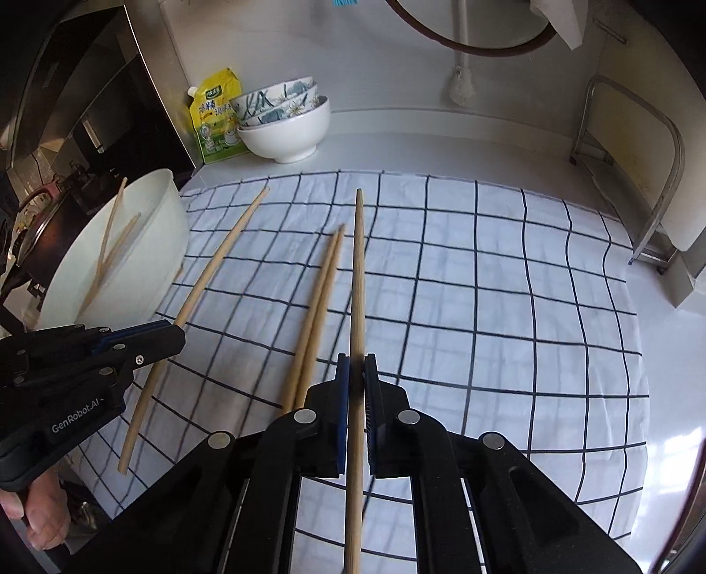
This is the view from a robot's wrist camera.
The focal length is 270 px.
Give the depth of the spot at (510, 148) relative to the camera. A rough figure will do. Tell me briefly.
Somewhere near 31cm.
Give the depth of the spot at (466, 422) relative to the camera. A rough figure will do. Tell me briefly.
Somewhere near 14cm.
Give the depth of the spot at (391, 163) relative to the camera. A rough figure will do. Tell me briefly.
Somewhere near 31cm.
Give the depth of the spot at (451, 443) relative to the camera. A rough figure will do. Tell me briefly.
Somewhere near 7cm.
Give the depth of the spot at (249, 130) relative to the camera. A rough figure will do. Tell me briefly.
Somewhere near 28cm.
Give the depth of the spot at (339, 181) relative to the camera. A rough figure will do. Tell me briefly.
Somewhere near 26cm.
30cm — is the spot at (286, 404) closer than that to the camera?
Yes
